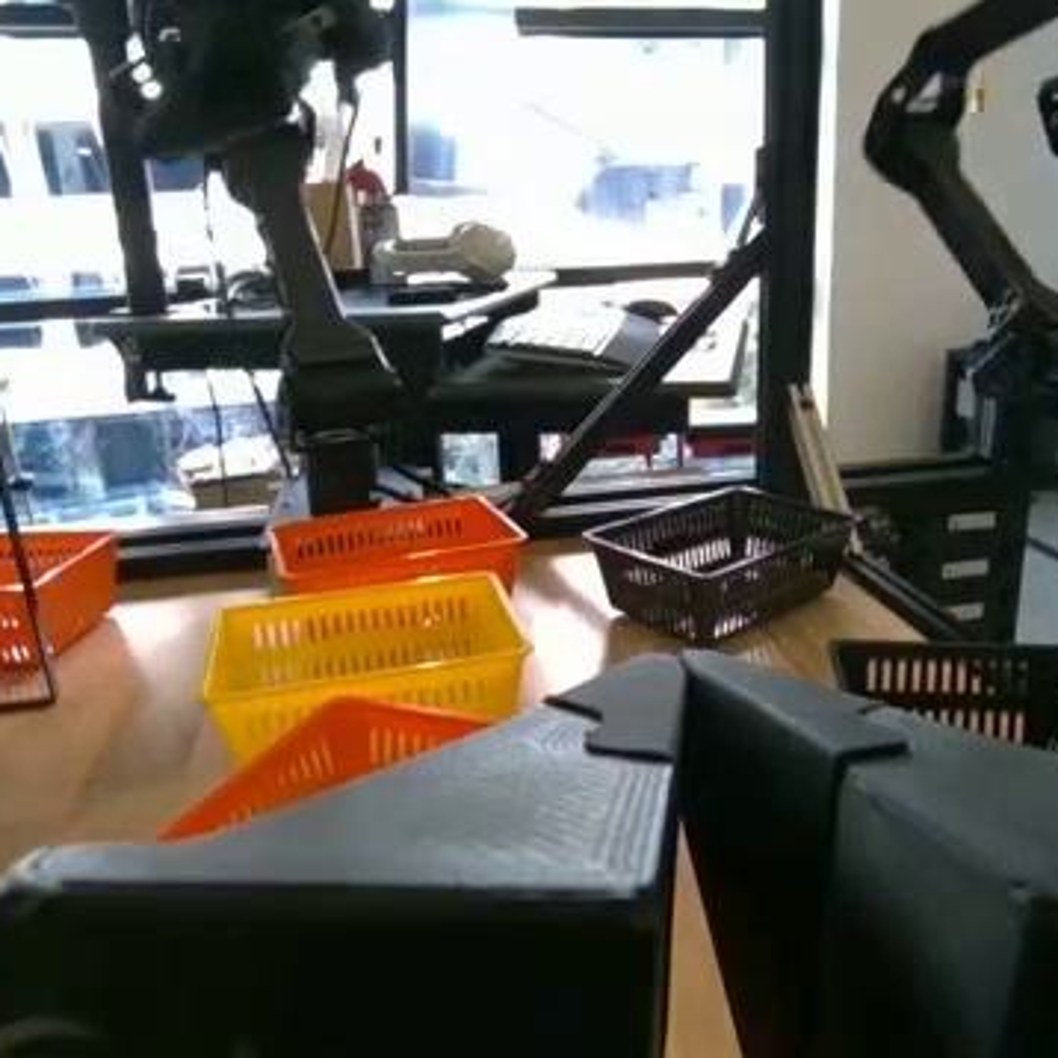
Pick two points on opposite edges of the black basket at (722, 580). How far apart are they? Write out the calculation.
Physical span: about 16.8 cm
Edges: (610, 599), (848, 527)
Apparent span = sqrt((848 - 610)^2 + (599 - 527)^2) = 249 px
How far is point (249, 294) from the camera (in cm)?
135.1
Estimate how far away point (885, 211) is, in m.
3.050
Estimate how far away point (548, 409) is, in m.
1.151
